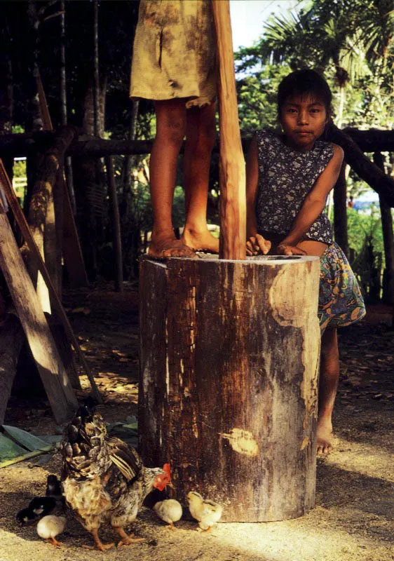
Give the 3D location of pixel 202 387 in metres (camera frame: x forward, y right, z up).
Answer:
(2.68, 0.02, -0.43)

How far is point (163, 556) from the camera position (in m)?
2.45

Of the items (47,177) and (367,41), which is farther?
(367,41)

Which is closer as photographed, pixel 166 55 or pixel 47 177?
pixel 166 55

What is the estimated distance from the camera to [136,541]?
8.54 feet

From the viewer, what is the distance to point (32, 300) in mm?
4266

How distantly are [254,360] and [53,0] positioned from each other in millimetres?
6673

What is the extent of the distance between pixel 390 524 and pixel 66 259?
604cm

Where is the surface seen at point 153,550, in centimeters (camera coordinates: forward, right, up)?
(251, -16, -100)

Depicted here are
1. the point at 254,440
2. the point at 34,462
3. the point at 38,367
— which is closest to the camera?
the point at 254,440

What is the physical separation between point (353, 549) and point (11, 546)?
128 centimetres

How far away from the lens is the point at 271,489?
273 cm

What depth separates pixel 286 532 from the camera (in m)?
2.64

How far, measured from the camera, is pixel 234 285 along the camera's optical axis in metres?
2.61

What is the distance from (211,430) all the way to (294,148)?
1724mm

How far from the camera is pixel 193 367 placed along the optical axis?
268 cm

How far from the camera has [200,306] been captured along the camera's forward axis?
2652 millimetres

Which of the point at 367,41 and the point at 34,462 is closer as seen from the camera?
the point at 34,462

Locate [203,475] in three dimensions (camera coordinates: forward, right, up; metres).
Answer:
(2.72, 0.03, -0.79)

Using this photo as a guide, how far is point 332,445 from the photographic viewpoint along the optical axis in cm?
372

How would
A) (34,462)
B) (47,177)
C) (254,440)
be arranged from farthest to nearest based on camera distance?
(47,177) → (34,462) → (254,440)

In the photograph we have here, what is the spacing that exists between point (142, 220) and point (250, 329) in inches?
309

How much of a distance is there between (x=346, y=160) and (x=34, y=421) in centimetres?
350
